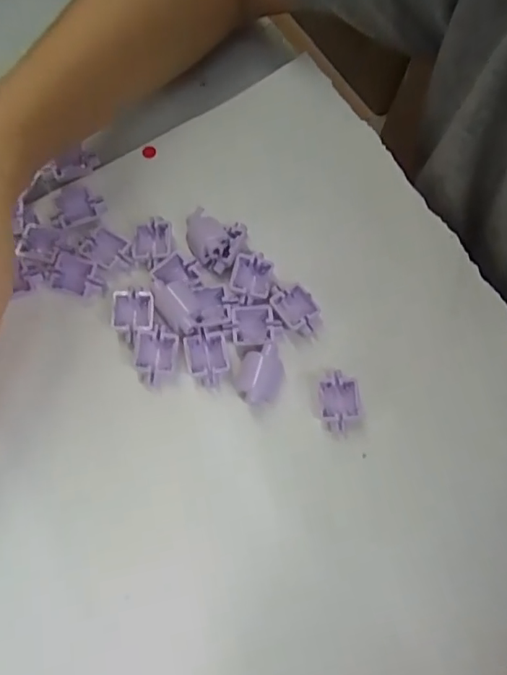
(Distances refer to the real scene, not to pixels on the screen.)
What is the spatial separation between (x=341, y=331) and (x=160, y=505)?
0.127 meters

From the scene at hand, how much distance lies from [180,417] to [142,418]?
0.019m

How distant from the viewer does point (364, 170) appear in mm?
282

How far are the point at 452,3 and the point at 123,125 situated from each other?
16.9cm

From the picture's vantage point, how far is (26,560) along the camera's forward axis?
0.238 metres

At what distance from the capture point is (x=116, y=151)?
0.929 feet

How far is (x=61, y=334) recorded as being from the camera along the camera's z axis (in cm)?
25.9

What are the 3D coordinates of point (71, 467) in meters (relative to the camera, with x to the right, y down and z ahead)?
(-0.091, 0.065, 0.258)

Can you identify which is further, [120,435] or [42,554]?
[120,435]

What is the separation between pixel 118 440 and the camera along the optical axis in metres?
0.267

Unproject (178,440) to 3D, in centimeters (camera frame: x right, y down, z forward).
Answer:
(-3.9, 5.4, 27.2)

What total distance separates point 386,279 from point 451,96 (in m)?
0.094

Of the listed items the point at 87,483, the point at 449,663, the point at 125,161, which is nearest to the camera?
the point at 449,663

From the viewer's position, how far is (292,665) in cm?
22.9

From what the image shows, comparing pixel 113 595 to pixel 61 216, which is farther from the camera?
pixel 61 216

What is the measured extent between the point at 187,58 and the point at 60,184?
0.096 m

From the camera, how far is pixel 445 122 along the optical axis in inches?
10.63

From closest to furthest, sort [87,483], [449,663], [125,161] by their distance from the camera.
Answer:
[449,663]
[87,483]
[125,161]

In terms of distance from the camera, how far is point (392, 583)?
0.802 feet

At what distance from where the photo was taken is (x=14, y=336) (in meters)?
0.251

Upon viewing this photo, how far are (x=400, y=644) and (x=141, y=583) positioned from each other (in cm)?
12.2

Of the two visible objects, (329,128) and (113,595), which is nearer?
(113,595)

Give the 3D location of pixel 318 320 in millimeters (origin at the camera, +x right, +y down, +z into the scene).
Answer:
(33, -8, 259)
